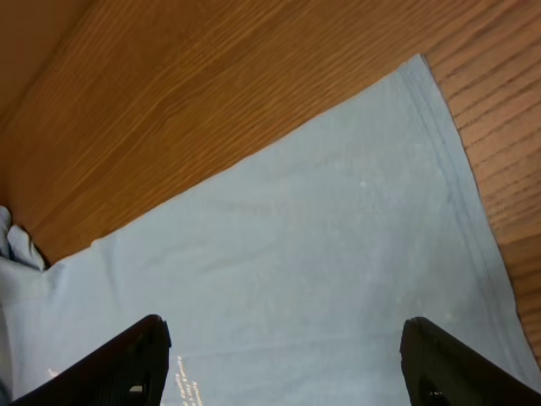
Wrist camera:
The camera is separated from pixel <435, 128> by 214 millimetres.
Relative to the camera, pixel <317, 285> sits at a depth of 254 millimetres.
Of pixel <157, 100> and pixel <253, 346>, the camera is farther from pixel <157, 100>.
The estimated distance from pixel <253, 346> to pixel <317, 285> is 75 millimetres.
